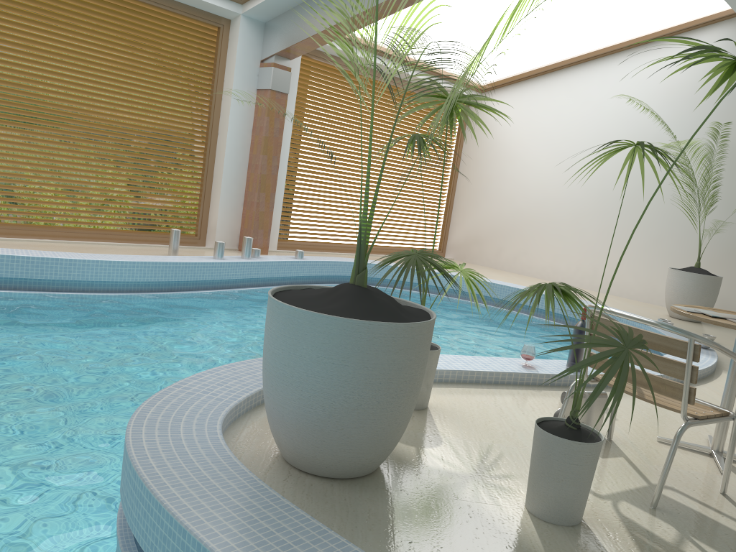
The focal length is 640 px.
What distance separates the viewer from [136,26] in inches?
306

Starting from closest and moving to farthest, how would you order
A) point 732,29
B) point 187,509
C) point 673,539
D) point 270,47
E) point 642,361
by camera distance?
point 187,509 → point 673,539 → point 642,361 → point 270,47 → point 732,29

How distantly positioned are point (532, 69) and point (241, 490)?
10.7 metres

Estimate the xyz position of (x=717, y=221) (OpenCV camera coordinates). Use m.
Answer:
(4.78, -0.75, 8.71)

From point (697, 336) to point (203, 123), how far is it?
745 cm

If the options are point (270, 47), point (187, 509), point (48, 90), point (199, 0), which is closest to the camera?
point (187, 509)

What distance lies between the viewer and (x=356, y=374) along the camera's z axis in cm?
221

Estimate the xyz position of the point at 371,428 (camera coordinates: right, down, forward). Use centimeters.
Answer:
(1, 55, 229)

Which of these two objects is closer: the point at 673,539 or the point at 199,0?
the point at 673,539

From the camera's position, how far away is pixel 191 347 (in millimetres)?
4753

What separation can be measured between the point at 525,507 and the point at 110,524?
154cm

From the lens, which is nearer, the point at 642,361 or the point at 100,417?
the point at 642,361

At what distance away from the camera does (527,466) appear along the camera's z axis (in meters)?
2.78

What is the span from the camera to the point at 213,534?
1.78m

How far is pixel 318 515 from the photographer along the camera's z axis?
2117 mm

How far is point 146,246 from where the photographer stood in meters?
7.88

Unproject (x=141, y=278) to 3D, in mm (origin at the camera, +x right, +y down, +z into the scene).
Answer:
(-2236, 25, 6286)

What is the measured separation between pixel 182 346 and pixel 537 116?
843 centimetres

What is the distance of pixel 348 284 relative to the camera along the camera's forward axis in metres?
2.46

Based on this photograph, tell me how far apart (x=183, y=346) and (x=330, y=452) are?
9.05 feet

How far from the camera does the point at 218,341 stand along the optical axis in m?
5.04

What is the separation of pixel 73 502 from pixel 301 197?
7882 millimetres
